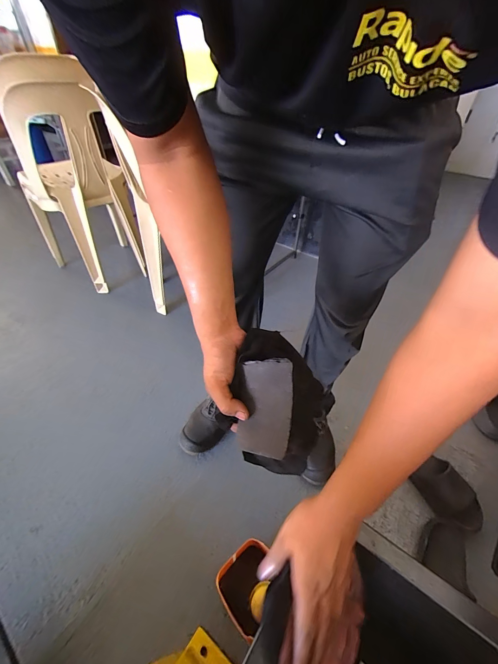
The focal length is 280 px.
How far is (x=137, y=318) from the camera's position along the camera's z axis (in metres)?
1.29

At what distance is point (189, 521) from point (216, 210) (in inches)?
28.32

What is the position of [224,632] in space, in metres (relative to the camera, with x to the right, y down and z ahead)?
(-0.049, 0.607, 0.574)

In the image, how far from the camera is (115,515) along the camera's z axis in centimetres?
71.8

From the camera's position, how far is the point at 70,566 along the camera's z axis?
0.64 metres

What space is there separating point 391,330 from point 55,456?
114.5 cm

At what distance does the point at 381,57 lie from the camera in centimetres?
22.3

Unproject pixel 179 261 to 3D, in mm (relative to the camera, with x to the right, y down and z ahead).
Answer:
(-92, -94, 378)

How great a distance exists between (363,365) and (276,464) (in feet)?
2.39

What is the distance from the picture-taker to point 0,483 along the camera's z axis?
2.578 ft

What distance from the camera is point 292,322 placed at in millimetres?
1590

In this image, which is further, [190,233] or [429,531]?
[429,531]

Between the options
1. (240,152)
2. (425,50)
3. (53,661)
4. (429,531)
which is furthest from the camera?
(429,531)

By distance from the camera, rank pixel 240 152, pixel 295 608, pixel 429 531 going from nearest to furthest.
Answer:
pixel 295 608
pixel 240 152
pixel 429 531

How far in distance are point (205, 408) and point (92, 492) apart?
36.9 cm

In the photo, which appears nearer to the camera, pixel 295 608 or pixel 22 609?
pixel 295 608

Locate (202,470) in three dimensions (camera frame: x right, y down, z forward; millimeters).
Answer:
(-129, 387, 792)

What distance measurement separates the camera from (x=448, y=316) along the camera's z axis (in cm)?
25.0

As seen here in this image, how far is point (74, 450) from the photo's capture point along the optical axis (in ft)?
2.94

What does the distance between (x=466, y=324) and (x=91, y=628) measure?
858 millimetres

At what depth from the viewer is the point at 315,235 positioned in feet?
5.06

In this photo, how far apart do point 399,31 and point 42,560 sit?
1.04 meters
